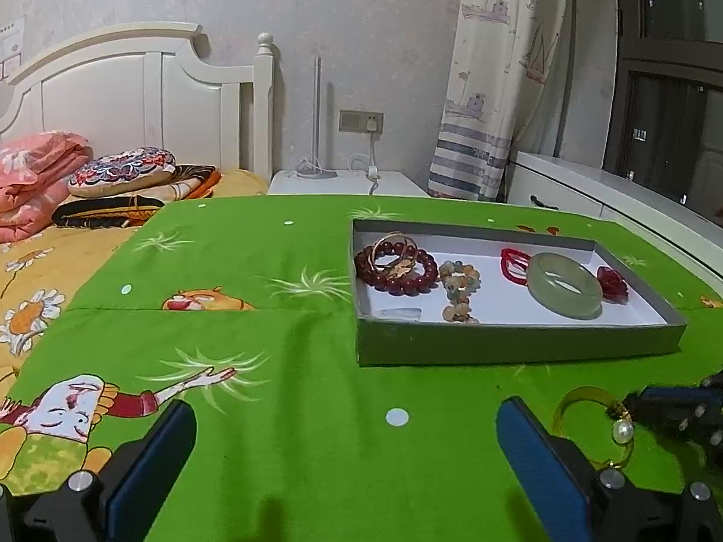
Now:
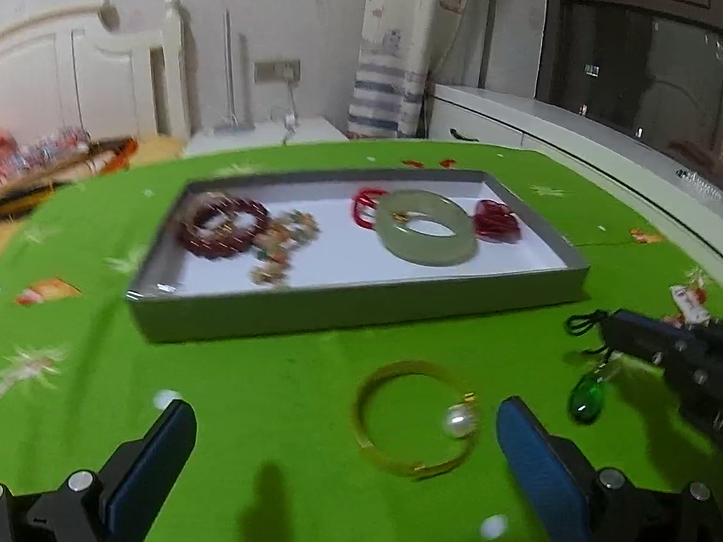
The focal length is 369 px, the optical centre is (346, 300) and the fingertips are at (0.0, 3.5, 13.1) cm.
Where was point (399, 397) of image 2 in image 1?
[577, 417]
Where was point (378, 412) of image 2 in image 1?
[570, 427]
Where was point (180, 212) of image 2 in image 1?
[356, 247]
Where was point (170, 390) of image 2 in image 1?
[400, 409]
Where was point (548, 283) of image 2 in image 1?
[658, 336]
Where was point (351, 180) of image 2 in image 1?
[489, 238]
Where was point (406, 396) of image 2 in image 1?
[581, 416]
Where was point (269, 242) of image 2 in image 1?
[454, 285]
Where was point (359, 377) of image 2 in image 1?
[550, 402]
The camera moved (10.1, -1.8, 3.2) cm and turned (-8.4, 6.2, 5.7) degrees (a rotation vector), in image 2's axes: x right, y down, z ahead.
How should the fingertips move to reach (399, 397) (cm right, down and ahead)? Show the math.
Same point in image 1: (577, 417)
Lens distortion: too large to triangulate
Estimated depth ≈ 17.2 cm
Right of the camera ≈ 2.5 cm
Down from the camera ≈ 4.7 cm
Offset = (right, down, depth) − fingertips = (2.5, 4.7, 17.2) − (0.0, 3.5, 13.1) = (2.5, 1.2, 4.1) cm
Between the fingers? no
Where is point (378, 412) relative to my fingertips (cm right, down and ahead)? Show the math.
Same point in image 1: (570, 427)
Lens distortion: too large to triangulate
Estimated depth ≈ 16.6 cm
Right of the camera ≈ 1.5 cm
Down from the camera ≈ 5.2 cm
Offset = (right, down, depth) − fingertips = (1.5, 5.2, 16.6) − (0.0, 3.5, 13.1) = (1.5, 1.7, 3.5) cm
Between the fingers? no
